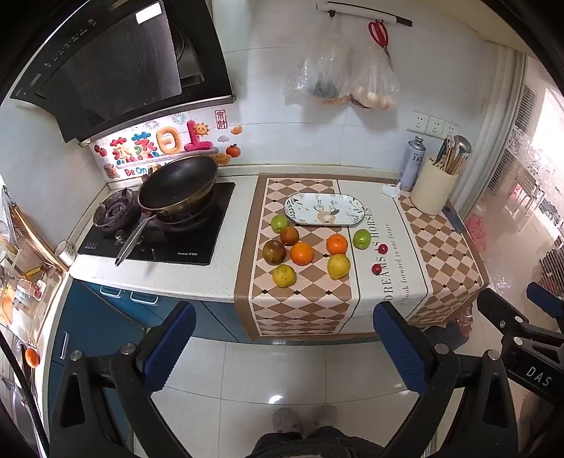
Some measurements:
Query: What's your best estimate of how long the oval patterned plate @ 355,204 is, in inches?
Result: 11.0 inches.
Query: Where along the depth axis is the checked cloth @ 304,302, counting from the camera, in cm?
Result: 54.1 centimeters.
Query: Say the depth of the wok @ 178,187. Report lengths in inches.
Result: 29.6 inches.
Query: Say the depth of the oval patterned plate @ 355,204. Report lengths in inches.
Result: 28.9 inches.
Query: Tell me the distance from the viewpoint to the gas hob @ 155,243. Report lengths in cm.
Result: 66.0 centimeters.
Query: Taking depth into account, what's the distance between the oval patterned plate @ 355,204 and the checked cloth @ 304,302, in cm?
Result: 40.2 centimeters.
